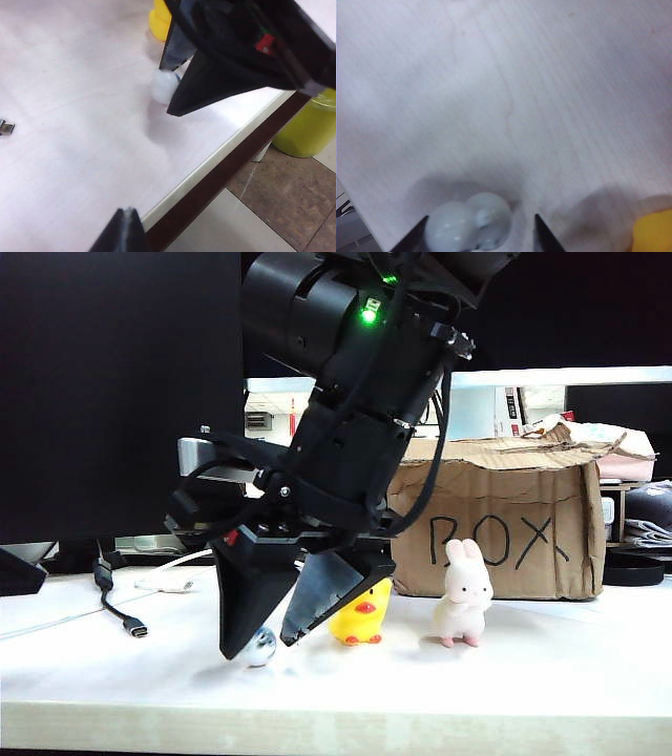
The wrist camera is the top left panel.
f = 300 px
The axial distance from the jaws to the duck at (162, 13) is 0.18 meters.
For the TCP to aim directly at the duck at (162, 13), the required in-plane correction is 0.01 meters right and 0.02 meters up.
